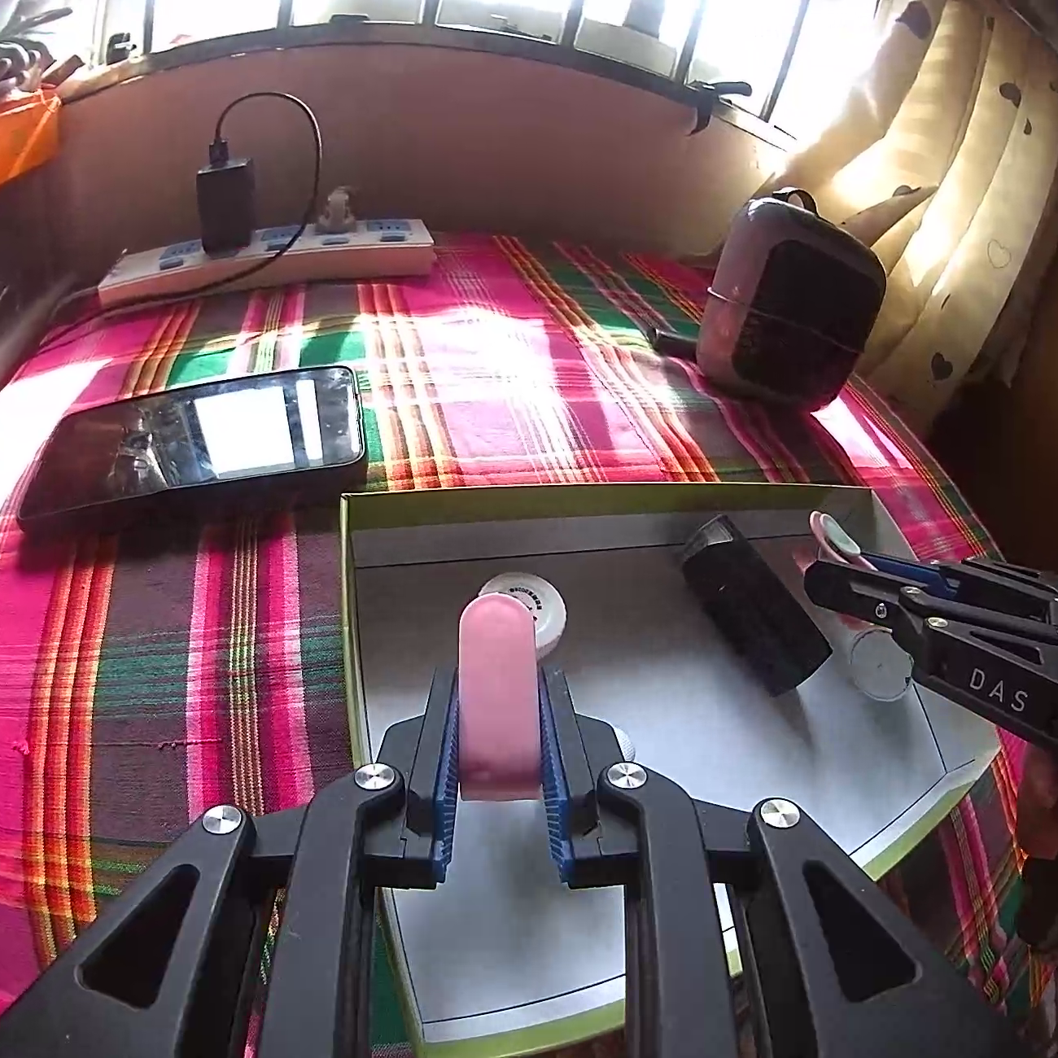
Mirror this picture across its vertical midline: is the dark phone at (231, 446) now right or left of centre? right
If the dark phone slid sideways at a constant speed, which way, right or left, would get it out of the photo later? right
